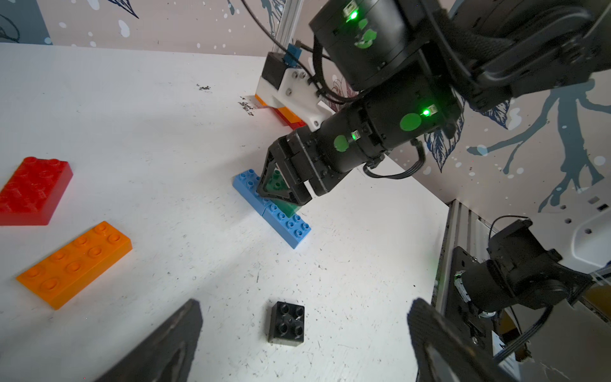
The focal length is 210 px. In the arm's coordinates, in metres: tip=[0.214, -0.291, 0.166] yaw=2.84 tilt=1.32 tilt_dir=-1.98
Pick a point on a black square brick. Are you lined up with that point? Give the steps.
Black square brick: pixel (287, 324)
Going straight down, the gripper lands at: (237, 373)
Offset right in the picture ~ 0.036 m
Offset up in the picture ~ 0.034 m
Picture right, in the arm's axes = (cos(yaw), sin(yaw)) = (cos(2.84), sin(2.84)) = (-0.955, 0.297)
Picture up, in the arm's axes = (-sin(yaw), cos(yaw)) = (-0.297, -0.955)
Move = offset right * picture right + offset up * picture up = 0.036 * (-0.955, 0.297) + 0.034 * (-0.297, -0.955) = (-0.044, -0.022) m
Goal = tip + move = (0.214, -0.291) + (-0.044, -0.022) = (0.170, -0.313) m
Length of the move = sqrt((-0.044)**2 + (-0.022)**2) = 0.049 m
Lined up (within 0.02 m)? 0.049 >= 0.02, so no
